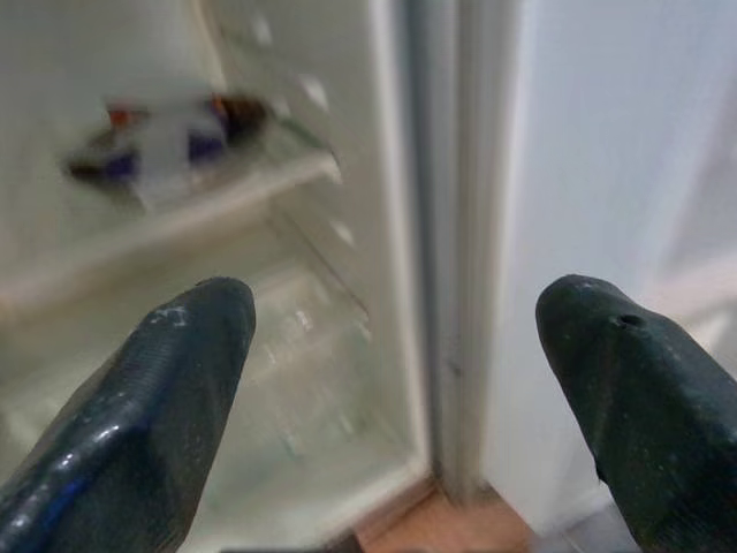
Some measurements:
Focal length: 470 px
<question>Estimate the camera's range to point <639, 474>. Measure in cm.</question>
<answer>6.9cm.</answer>
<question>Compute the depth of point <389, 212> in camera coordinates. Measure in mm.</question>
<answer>333mm.</answer>
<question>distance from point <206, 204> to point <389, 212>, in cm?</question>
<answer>13.3cm.</answer>
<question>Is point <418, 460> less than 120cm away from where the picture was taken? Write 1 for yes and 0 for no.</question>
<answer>1</answer>
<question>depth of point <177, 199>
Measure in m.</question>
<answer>0.329m.</answer>
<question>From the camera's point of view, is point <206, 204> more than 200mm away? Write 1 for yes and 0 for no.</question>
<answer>1</answer>
